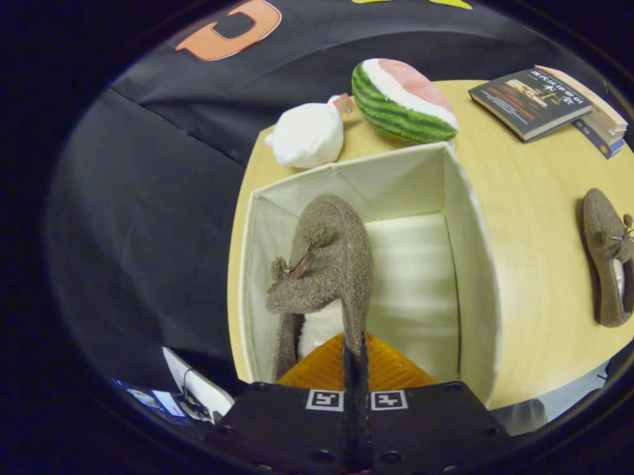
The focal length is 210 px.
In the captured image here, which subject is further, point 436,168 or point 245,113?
point 245,113

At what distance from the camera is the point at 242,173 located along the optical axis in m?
0.899

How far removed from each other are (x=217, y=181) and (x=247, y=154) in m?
0.180

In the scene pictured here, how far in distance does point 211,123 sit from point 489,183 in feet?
2.926

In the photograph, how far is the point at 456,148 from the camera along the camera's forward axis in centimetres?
27.1

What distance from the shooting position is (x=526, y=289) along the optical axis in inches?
6.36

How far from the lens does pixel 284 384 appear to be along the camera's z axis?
0.243ft

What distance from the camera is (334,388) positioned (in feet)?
0.230

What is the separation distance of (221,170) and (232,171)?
0.192ft

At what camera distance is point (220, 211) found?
860 millimetres

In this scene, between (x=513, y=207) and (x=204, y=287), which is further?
(x=204, y=287)

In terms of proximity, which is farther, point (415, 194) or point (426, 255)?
point (426, 255)

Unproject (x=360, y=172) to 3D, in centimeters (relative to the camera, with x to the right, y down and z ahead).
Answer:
(3.5, -6.5, 17.3)

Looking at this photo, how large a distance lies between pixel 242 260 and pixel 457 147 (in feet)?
1.208

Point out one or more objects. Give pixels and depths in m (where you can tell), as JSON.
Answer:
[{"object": "watermelon plush", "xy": [403, 99], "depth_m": 0.221}, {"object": "table", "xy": [541, 218], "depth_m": 0.166}, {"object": "open cream fabric storage box", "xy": [472, 264]}, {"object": "white plush", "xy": [307, 135], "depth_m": 0.324}, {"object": "brown fuzzy shoe", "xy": [327, 264]}]

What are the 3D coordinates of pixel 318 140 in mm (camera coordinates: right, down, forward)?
(-5, -186, 325)

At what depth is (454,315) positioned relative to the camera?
0.204m

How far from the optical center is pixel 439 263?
0.233 metres
